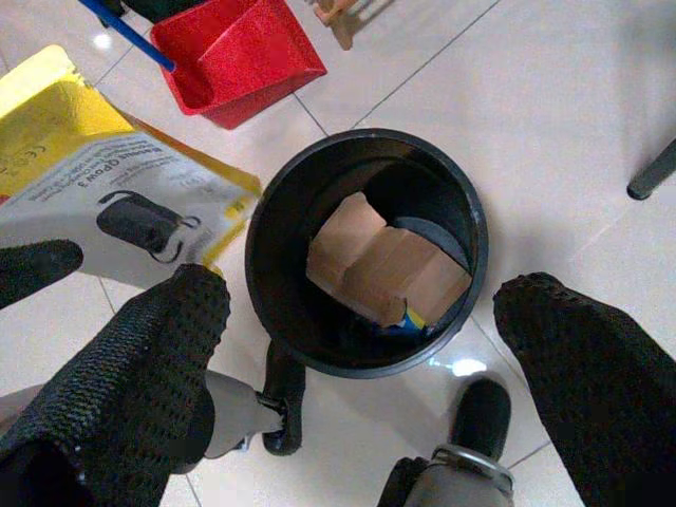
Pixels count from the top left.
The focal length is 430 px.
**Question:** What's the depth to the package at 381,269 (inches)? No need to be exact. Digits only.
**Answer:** 23

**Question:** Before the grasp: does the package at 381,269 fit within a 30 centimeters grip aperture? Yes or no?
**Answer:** Yes

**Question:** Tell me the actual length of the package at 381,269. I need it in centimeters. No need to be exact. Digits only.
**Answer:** 20

